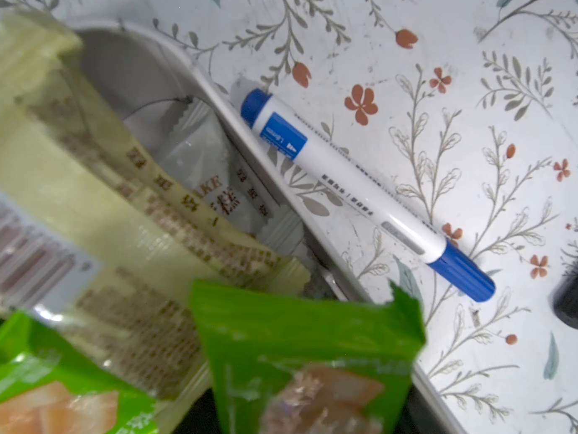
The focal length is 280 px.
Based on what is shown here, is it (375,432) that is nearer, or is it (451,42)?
(375,432)

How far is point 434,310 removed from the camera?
14.3cm

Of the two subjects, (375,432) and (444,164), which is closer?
(375,432)

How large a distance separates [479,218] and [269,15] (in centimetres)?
14.2

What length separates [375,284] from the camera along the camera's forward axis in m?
0.137

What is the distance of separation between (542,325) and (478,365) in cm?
4.8

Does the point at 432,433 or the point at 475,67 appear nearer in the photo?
the point at 432,433

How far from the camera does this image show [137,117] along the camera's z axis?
0.385ft

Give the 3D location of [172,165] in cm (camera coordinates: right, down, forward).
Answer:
(-3.9, -1.7, 9.9)

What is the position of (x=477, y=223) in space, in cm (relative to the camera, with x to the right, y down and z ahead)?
(10.3, 0.3, 14.5)

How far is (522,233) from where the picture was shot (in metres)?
0.150

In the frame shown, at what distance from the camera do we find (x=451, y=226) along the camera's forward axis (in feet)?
0.467

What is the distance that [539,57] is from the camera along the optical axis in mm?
146

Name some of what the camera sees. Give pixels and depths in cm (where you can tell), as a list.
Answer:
- blue marker (362,189): 11.8 cm
- storage box (128,68)

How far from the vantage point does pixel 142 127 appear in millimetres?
118

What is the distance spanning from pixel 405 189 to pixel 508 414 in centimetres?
13.7

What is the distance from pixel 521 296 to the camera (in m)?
0.152

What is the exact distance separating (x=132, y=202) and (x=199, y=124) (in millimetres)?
45
